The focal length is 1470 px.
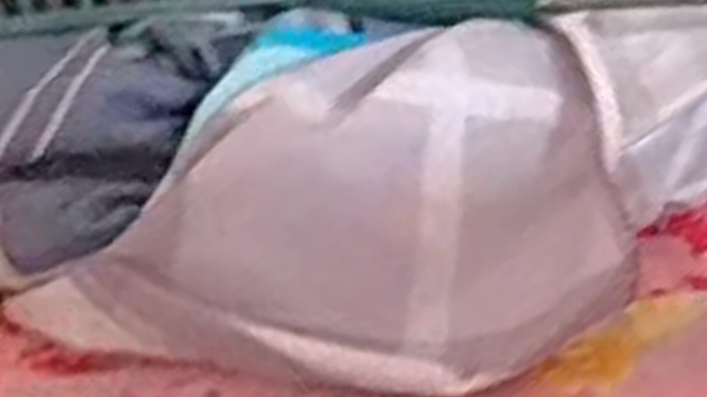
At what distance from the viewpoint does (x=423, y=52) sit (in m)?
0.571

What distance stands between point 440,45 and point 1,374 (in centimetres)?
20.7

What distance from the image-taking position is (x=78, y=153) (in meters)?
0.553

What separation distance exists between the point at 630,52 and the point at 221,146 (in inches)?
7.13

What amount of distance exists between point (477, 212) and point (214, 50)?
12.0 cm

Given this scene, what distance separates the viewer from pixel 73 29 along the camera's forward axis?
1.891 feet

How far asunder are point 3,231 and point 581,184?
0.213 metres

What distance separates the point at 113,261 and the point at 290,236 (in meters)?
0.063

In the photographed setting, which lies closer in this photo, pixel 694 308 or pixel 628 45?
pixel 694 308

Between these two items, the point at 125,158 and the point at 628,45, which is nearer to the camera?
the point at 125,158

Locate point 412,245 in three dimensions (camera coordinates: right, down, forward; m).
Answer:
(0.022, 0.017, 0.547)

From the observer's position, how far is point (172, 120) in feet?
1.847

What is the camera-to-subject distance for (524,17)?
62.5 centimetres

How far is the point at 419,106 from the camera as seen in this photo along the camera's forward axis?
561 mm

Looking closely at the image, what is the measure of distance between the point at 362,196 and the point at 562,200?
0.074m

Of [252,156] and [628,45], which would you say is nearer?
[252,156]

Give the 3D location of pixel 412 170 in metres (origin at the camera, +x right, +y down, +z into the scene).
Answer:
(0.022, -0.011, 0.552)

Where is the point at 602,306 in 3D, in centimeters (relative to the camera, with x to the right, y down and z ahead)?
(8.9, 3.9, 52.4)

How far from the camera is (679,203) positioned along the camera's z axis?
584 mm

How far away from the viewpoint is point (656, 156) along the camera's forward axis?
0.580m

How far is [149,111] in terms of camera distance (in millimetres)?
563
